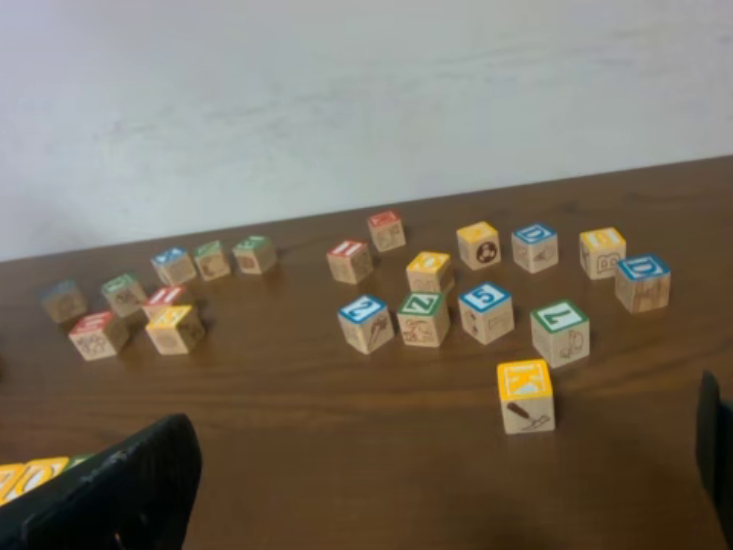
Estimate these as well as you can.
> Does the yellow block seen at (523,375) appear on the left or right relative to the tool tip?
right
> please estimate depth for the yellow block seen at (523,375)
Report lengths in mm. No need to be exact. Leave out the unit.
299
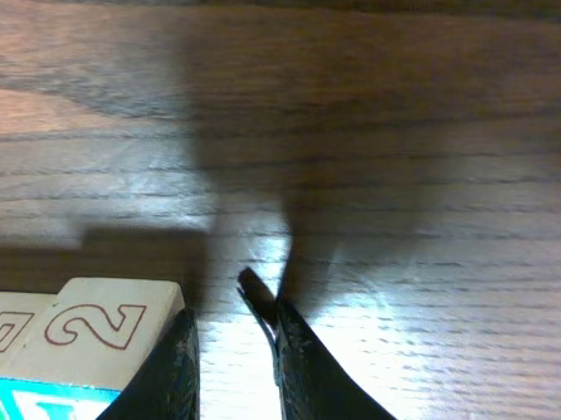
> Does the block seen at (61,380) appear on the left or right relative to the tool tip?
left
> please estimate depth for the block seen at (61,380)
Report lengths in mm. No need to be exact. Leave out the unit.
74
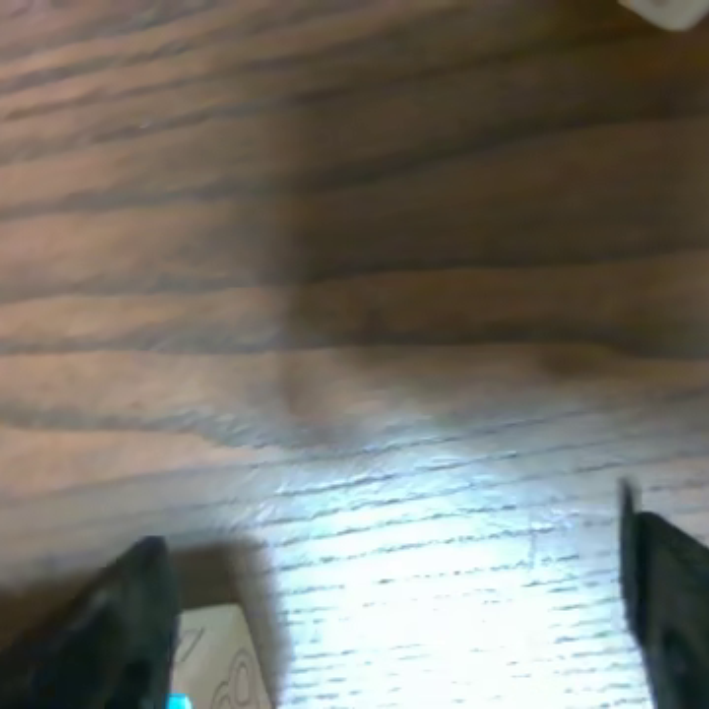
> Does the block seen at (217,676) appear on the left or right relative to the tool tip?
left
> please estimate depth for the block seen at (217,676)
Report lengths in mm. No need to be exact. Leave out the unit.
125
